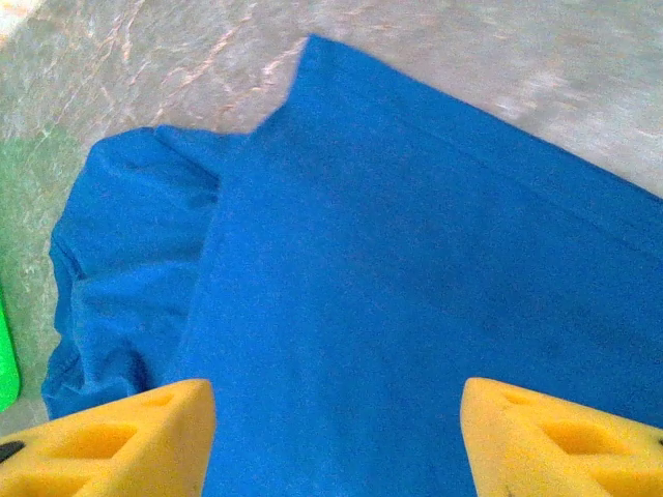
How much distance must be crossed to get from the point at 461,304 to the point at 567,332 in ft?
0.140

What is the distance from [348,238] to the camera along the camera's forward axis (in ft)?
0.669

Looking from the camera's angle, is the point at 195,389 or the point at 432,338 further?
the point at 432,338

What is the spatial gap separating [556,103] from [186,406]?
0.166m

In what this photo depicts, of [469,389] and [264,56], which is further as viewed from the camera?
[264,56]

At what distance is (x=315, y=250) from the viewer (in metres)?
0.214

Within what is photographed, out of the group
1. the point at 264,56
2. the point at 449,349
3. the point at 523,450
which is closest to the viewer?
the point at 523,450

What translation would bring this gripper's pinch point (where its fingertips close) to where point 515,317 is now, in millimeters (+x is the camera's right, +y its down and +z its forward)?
(76, -5, 77)

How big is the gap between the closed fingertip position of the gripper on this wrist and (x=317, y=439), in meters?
0.145

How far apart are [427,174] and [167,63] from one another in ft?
0.659

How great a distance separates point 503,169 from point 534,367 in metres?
0.084

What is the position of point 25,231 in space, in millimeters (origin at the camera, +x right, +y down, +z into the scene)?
(-311, -14, 402)

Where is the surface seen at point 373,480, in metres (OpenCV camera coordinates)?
(0.020, 0.122, 0.209)

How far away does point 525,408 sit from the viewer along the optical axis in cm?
7.4

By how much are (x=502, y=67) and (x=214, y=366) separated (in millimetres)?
220

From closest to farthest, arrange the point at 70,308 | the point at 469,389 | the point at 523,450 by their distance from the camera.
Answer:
the point at 523,450 → the point at 469,389 → the point at 70,308

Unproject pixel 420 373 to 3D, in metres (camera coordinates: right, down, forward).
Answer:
(0.041, 0.062, 0.195)

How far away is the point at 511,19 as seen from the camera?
16.4 centimetres

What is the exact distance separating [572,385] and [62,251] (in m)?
0.373

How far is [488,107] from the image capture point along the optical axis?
0.171 m

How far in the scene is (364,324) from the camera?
20.7 cm

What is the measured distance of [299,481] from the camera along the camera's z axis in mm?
223

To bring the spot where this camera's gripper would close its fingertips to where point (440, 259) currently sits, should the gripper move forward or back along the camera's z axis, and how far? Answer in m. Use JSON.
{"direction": "forward", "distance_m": 0.091}

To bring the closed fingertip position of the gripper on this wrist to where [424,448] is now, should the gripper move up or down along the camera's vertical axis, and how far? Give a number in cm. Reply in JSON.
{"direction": "down", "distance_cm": 6.5}

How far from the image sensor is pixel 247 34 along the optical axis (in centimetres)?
23.4

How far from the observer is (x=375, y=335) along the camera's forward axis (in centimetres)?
20.5
